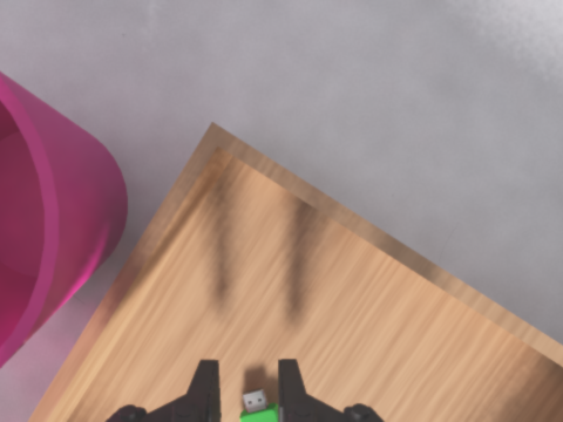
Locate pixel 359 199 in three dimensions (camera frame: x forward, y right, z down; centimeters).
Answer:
(16.9, 2.7, -0.4)

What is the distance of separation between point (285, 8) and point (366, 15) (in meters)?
0.028

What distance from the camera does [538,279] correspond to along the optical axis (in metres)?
0.169

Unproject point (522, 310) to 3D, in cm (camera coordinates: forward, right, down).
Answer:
(17.0, 8.3, 3.4)

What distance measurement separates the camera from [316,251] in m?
0.168

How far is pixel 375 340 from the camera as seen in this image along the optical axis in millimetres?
169

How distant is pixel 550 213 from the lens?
167 mm

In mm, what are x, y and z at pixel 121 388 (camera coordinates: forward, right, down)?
(174, -59, 65)

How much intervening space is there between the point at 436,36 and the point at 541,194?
6.4cm

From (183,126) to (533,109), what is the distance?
0.393 ft

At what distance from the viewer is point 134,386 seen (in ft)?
0.570

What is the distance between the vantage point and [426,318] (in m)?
0.168

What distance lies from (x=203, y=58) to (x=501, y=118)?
0.343 feet

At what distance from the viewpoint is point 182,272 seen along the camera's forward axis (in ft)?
0.559

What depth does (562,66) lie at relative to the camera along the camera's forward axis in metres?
0.164

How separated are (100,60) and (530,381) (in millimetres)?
188

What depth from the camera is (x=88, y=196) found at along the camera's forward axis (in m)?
0.121
